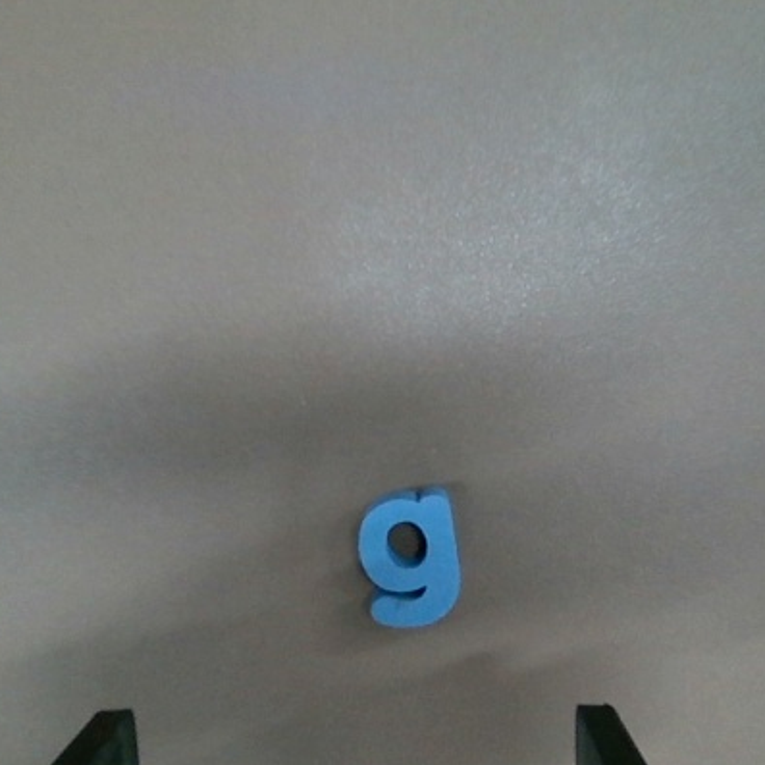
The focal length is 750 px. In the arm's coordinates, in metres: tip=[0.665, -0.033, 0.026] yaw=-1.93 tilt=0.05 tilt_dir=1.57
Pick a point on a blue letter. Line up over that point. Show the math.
Blue letter: pixel (417, 596)
Going straight down, the gripper lands at: (368, 664)
Offset right in the image ≈ 0.013 m
Offset up in the image ≈ 0.020 m
Image right, in the arm's axes = (cos(yaw), sin(yaw)) = (cos(-1.93), sin(-1.93)) = (-0.352, -0.936)
Image up, in the arm's axes = (-sin(yaw), cos(yaw)) = (0.936, -0.352)
Move = offset right · image right + offset up · image up = 0.013 · (-0.352, -0.936) + 0.020 · (0.936, -0.352) = (0.014, -0.019) m
New position = tip + move = (0.665, -0.033) + (0.014, -0.019) = (0.679, -0.052) m
Length of the move = √(0.014² + (-0.019)²) = 0.024 m
Lined up before the move (within 0.02 m)? 0.024 ≥ 0.02, so no
